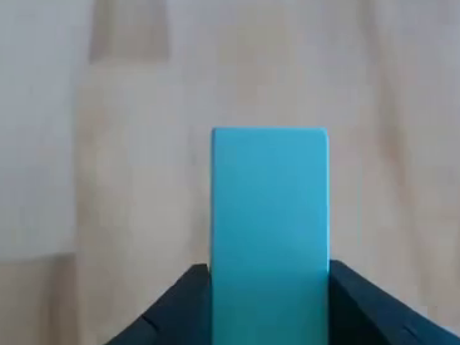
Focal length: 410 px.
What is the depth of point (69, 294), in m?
0.118
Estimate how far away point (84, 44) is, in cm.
14.4
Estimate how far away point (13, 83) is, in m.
0.137
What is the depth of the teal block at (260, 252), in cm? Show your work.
Actual span ≈ 2.7 cm
Opposite edges: (211, 252), (327, 252)
Span in pixels = 327 - 211 = 116 px
Depth = focal length * actual span / span in pixels = 410 * 2.7 / 116 = 9.5 cm
